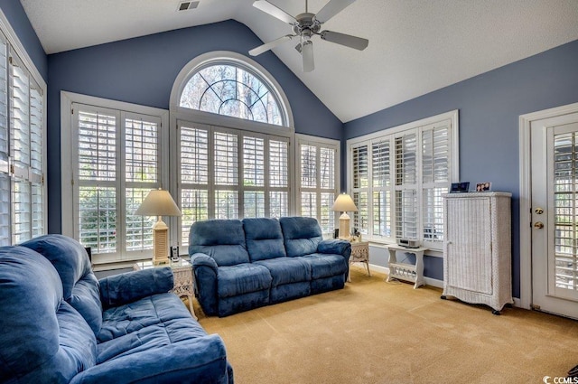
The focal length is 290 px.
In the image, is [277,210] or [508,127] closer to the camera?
[508,127]

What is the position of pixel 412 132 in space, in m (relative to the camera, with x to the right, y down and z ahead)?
(1.93, -0.93, 4.51)

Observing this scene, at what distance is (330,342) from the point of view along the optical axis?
2.52 m

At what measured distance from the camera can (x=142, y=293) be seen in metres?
2.36

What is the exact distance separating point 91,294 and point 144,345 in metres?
0.69

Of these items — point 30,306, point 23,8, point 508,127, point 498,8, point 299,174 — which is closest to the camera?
point 30,306

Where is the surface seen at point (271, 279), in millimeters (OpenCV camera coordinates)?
(-207, 1028, 3383)

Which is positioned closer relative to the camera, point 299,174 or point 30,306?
point 30,306

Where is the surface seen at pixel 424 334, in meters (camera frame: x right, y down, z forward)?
(1.26, 1.32, 2.66)

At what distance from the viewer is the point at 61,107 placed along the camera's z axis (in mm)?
3193

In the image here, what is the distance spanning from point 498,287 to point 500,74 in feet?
8.32

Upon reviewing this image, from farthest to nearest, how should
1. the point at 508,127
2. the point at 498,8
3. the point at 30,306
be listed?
the point at 508,127, the point at 498,8, the point at 30,306

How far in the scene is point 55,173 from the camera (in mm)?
3174

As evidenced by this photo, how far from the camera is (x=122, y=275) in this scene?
2.40 meters

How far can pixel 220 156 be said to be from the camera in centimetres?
428

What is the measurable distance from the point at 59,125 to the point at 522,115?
17.2 ft

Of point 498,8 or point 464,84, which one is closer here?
point 498,8

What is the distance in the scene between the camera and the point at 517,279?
11.1 feet

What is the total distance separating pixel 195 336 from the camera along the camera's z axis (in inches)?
66.9

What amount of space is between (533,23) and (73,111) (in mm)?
5012

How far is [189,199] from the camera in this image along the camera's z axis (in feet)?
13.2

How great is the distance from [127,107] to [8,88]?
5.31 ft

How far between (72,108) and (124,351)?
2919 mm
